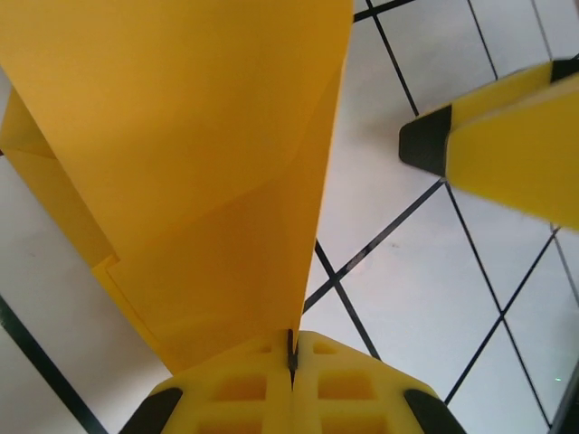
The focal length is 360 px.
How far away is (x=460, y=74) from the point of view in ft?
0.745

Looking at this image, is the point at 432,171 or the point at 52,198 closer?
the point at 52,198

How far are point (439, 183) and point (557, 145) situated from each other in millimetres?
139

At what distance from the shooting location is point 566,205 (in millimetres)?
72

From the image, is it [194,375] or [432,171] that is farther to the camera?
[432,171]

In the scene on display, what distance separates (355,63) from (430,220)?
9.3cm

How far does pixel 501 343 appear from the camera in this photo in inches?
8.92

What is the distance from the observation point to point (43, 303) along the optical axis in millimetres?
102

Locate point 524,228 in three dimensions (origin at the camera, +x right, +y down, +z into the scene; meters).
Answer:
(0.170, 0.007, 0.255)

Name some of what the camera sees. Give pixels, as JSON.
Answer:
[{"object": "folded layers", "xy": [200, 163]}]

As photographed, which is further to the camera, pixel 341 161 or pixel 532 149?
pixel 341 161

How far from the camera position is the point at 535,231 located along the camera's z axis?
26.3cm

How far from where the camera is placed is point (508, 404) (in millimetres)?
225

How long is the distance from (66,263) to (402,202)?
15.1 cm

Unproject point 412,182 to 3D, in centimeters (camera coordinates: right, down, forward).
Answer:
(6.7, -2.0, 19.3)

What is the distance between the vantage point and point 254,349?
79 mm

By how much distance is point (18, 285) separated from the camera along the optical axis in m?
0.100
